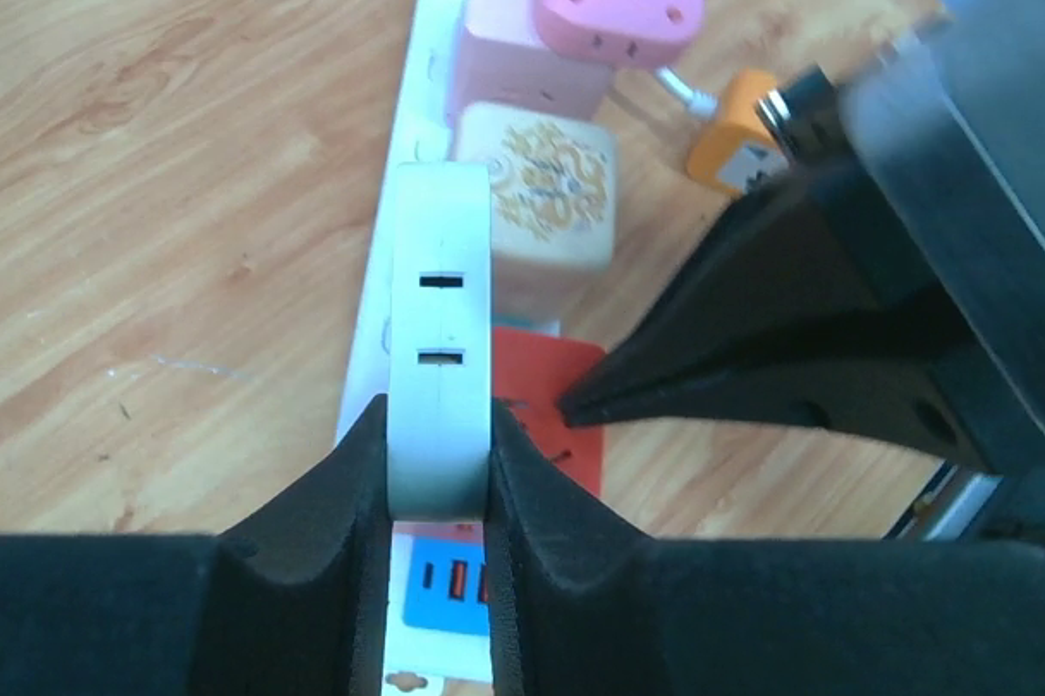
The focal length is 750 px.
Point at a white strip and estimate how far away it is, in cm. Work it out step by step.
Pixel: (440, 373)
Edge pixels: (439, 164), (439, 519)
Apparent span = 519 - 164 = 355 px
Actual span ≈ 5.9 cm
Distance = focal length * actual span / apparent span = 750 * 5.9 / 355 = 12.5 cm
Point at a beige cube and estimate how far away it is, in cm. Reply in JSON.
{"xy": [547, 153], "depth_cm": 24.6}
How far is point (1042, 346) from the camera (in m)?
0.095
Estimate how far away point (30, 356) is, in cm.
29.0
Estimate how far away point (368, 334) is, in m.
0.300
